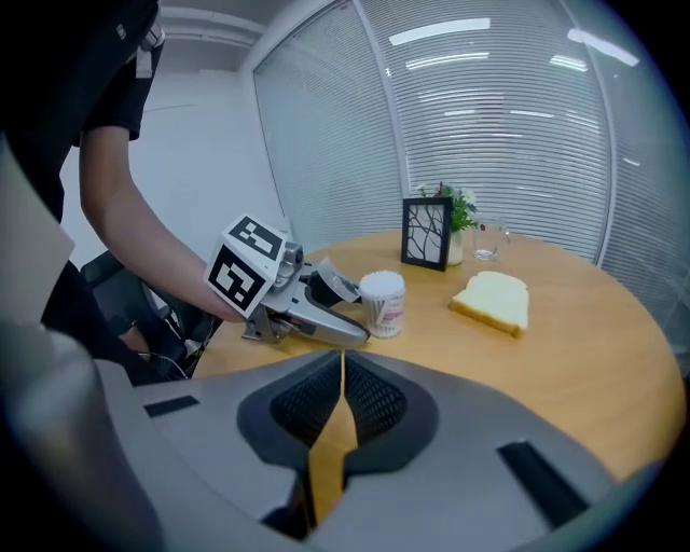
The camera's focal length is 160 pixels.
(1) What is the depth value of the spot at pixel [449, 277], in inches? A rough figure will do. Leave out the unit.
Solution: 12
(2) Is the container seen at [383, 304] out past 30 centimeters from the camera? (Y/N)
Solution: N
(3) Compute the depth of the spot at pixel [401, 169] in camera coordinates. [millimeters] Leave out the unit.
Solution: 715
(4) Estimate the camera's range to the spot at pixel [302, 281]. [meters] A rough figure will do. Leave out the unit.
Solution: 0.22
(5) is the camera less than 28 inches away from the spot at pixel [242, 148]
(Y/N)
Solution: N
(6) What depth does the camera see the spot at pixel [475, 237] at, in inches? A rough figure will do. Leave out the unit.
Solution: 13
